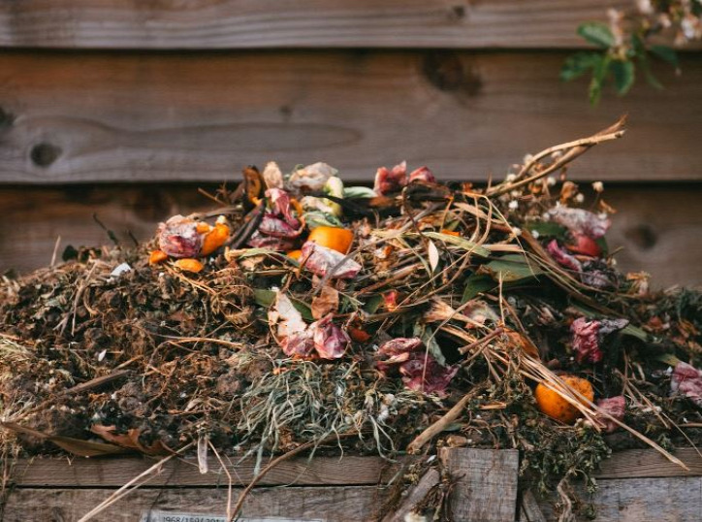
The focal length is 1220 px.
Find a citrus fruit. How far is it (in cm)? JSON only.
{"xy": [558, 402], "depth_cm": 138.7}
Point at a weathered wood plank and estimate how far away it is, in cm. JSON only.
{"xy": [196, 478], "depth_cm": 133.1}
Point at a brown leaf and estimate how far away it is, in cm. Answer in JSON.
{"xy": [128, 440], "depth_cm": 131.7}
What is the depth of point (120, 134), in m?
1.878
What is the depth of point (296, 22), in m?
1.861
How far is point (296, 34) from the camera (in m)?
1.861
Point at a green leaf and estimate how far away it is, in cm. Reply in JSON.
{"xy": [459, 243], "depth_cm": 151.5}
